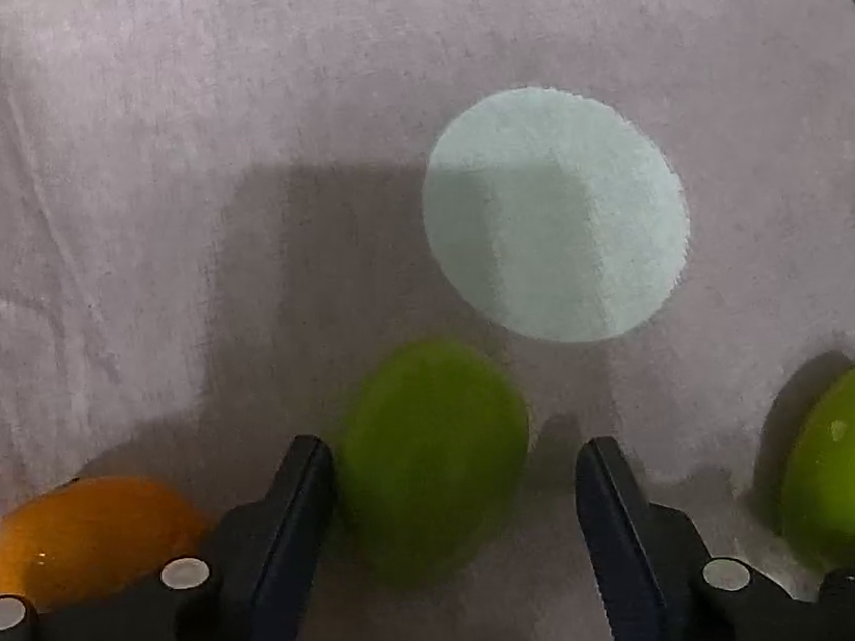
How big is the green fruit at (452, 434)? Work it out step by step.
Actual size ~ 4.0 cm
Endpoints: (354, 532), (508, 379)
Size in the image = sqrt((508 - 354)**2 + (532 - 379)**2) = 217 px
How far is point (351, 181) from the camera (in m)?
0.16
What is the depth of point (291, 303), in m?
0.14
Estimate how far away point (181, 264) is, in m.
0.14
